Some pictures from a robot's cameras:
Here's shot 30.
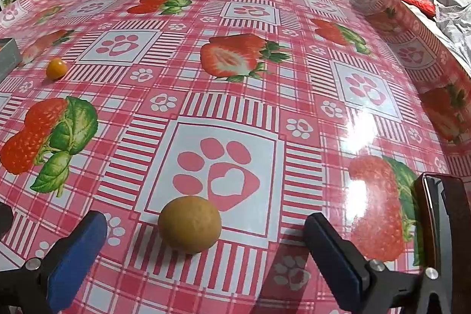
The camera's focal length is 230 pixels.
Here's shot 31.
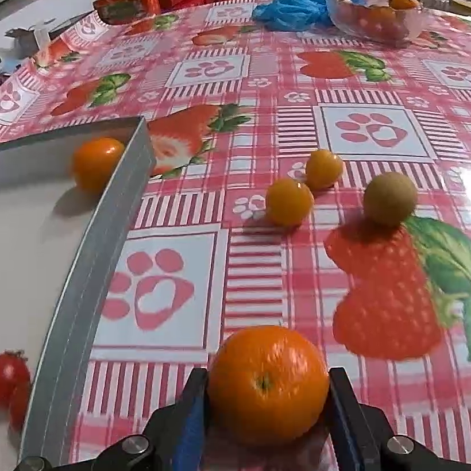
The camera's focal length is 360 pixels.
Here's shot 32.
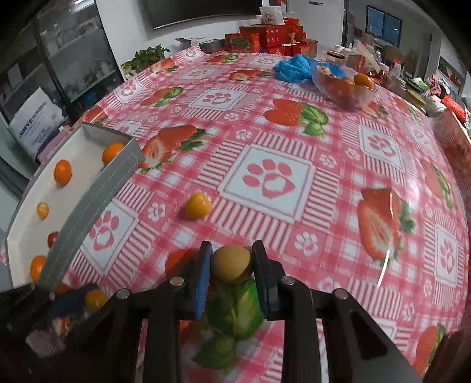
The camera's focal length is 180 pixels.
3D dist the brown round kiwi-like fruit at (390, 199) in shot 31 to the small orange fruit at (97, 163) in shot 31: 15.6 centimetres
